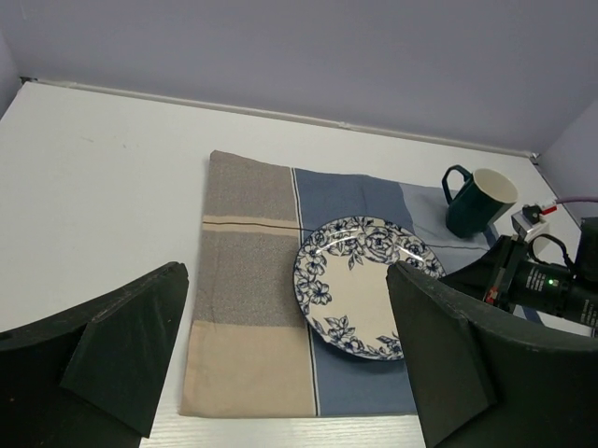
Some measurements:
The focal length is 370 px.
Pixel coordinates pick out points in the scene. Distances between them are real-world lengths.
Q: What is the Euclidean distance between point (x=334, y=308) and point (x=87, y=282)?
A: 31.1 cm
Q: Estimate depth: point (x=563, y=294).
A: 40.7 cm
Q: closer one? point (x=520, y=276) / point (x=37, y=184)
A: point (x=520, y=276)
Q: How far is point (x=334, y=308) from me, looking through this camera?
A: 49.4 cm
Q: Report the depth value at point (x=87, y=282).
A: 43.9 cm
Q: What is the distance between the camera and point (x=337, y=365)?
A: 45.0 cm
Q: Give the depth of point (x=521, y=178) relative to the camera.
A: 84.1 cm
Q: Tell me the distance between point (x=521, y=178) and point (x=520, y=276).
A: 50.7 cm
